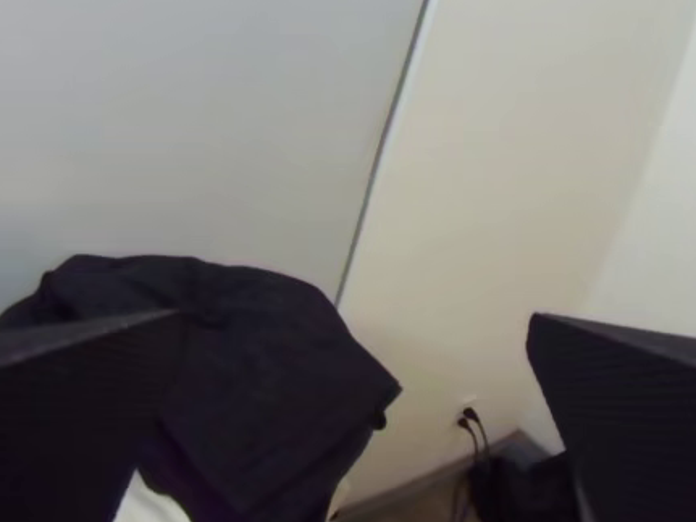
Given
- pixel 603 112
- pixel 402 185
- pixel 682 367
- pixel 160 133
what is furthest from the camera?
pixel 603 112

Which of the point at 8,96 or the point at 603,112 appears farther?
the point at 603,112

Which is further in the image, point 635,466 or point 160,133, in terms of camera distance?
point 160,133

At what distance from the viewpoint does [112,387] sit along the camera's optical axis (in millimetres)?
80

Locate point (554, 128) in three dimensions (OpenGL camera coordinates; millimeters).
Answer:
(409, 254, -1019)

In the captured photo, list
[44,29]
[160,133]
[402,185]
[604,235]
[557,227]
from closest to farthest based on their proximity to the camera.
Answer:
[44,29], [160,133], [402,185], [557,227], [604,235]

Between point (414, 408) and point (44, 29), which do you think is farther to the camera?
point (414, 408)

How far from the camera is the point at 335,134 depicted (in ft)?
2.40

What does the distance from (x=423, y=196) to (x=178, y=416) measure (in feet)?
2.17

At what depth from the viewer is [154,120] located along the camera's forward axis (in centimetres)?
57.5

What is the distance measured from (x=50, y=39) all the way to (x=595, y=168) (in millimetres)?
1143

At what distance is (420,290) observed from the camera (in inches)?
40.07

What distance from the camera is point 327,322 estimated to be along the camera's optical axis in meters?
0.40

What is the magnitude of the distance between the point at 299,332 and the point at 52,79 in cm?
36.6

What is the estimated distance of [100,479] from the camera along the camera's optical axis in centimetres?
7.7

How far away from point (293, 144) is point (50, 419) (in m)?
0.66

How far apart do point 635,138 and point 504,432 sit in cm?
98.5

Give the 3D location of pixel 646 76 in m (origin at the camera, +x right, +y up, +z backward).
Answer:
(0.727, 0.427, -1.150)

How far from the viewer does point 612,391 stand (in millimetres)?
77

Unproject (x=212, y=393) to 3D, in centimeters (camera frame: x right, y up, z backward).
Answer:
(-7.8, -7.8, -30.9)

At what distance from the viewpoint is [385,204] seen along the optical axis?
2.786 feet

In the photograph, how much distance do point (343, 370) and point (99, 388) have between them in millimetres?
300

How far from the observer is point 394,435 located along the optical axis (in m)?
1.27
